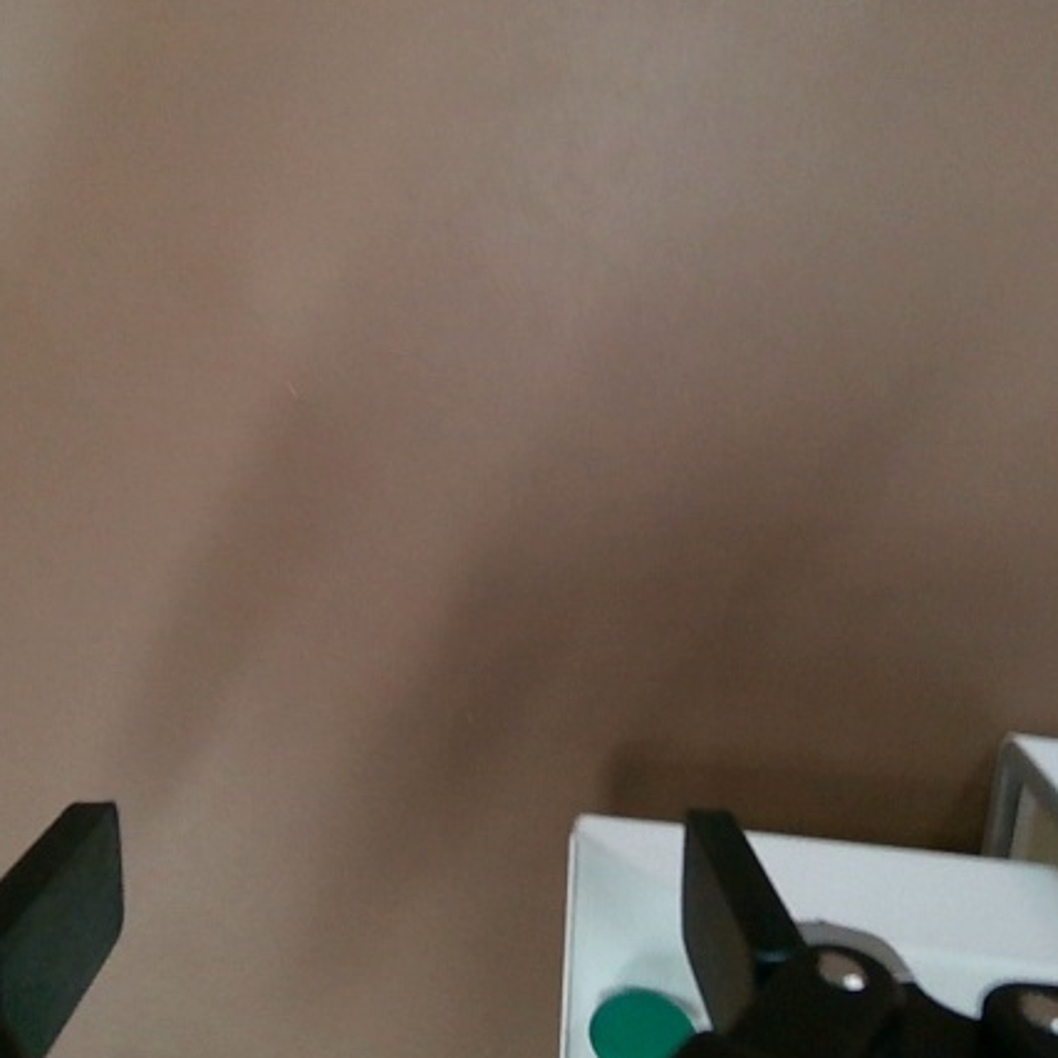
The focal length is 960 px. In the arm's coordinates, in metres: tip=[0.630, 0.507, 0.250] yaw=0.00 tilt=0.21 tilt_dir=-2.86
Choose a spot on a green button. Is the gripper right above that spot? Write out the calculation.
Green button: at (642, 1027)
Spot straight below the gripper: (561, 522)
Gap right in the picture ~ 0.039 m
Gap up in the picture ~ -0.168 m
Picture right, in the arm's axes = (cos(yaw), sin(yaw)) = (cos(0.00), sin(0.00)) = (1.000, 0.000)
Picture up, in the arm's axes = (-sin(yaw), cos(yaw)) = (0.000, 1.000)
Move = gap right * picture right + gap up * picture up = 0.039 * (1.000, 0.000) + (-0.168) * (0.000, 1.000) = (0.039, -0.168) m
New position = tip + move = (0.630, 0.507) + (0.039, -0.168) = (0.669, 0.339) m
Distance to move = sqrt(0.039**2 + (-0.168)**2) = 0.172 m
Lined up (within 0.02 m)? 0.172 >= 0.02, so no
